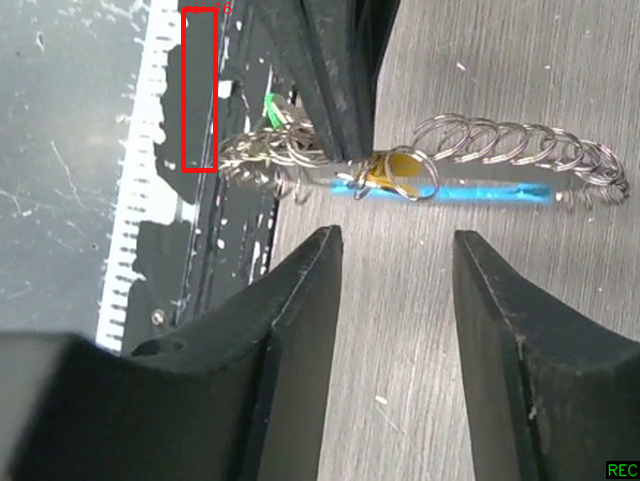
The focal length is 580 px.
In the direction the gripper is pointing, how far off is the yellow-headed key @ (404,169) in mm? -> 41 millimetres.
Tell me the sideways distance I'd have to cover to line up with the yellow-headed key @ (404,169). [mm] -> Right: 2 millimetres.
